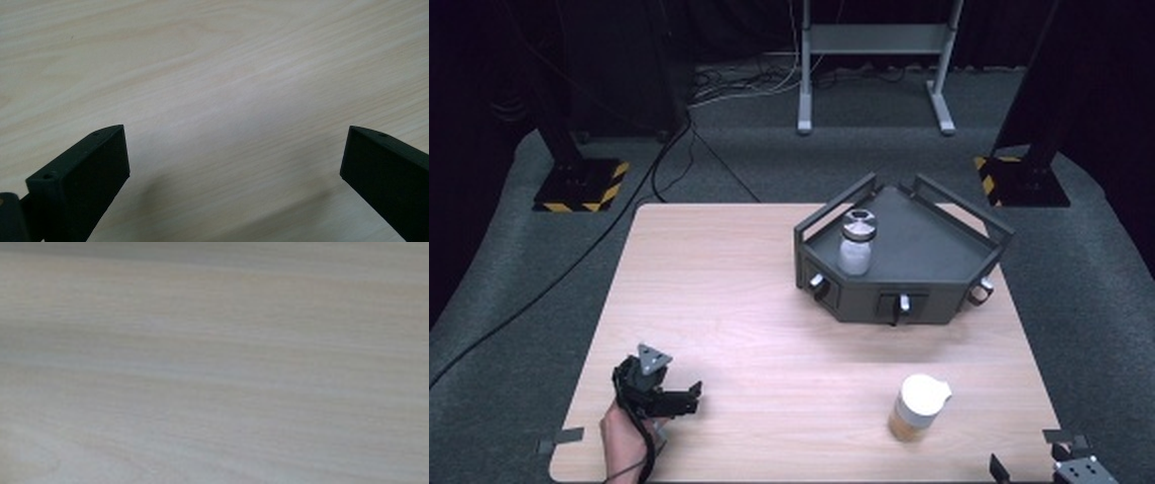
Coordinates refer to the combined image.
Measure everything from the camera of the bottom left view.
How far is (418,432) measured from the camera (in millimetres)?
166

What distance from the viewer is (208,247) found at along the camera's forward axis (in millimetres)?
250

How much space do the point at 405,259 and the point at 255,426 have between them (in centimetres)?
13.2

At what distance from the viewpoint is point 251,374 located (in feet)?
0.603

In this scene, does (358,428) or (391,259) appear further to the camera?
(391,259)

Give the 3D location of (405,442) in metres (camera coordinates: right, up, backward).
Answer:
(0.062, -0.026, -0.163)

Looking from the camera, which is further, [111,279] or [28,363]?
[111,279]

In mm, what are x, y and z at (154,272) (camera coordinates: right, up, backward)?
(-28, 42, -232)

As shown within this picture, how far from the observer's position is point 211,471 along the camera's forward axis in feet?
0.495

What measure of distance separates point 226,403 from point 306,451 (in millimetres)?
32

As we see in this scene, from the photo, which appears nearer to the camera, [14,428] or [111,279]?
[14,428]

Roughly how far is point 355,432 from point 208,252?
12.3 cm

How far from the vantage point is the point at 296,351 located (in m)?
0.194

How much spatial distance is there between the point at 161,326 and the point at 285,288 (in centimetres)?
6.0

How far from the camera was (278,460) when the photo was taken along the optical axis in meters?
0.155

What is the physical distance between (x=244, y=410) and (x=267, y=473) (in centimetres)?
2.7

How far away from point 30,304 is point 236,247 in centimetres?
10.3

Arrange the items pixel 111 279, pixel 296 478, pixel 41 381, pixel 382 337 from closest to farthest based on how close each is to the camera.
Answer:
pixel 296 478 → pixel 41 381 → pixel 382 337 → pixel 111 279

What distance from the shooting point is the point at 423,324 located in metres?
0.209

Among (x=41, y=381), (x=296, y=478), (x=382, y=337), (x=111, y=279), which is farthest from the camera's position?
(x=111, y=279)

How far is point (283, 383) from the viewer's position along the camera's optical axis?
0.181m

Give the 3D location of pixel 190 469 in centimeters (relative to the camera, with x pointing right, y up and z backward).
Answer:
(-0.8, -3.3, -15.1)

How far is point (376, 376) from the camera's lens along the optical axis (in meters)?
0.185
